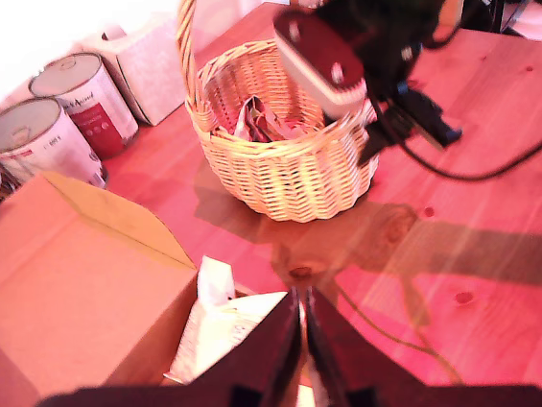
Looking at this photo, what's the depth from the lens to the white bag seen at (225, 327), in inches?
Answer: approximately 12.8 inches
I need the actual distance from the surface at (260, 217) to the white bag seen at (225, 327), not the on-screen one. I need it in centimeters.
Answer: approximately 19.4 centimeters
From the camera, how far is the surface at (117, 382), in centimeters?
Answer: approximately 35.3 centimeters
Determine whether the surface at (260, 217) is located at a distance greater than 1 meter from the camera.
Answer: no
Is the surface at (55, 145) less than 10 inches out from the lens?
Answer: no
